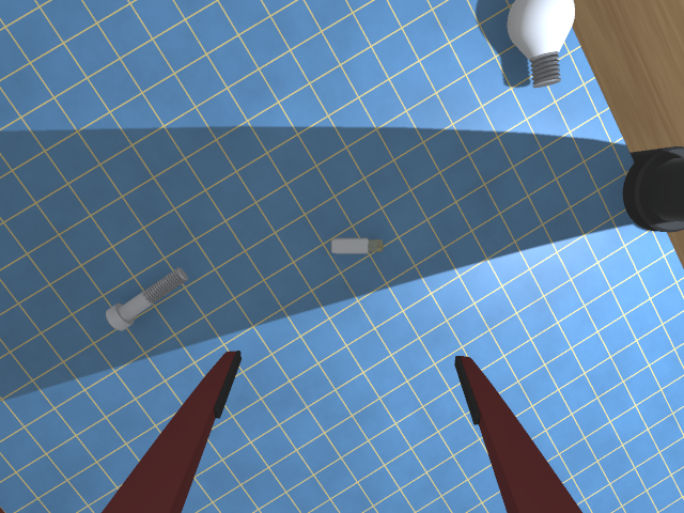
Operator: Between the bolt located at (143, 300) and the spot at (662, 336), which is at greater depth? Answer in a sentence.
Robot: The farther one is the spot at (662, 336).
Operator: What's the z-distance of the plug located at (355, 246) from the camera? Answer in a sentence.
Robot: It's 0.446 m away.
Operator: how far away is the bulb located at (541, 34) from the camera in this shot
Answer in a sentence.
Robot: It's about 0.403 m away.
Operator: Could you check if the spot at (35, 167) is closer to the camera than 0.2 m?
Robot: No.
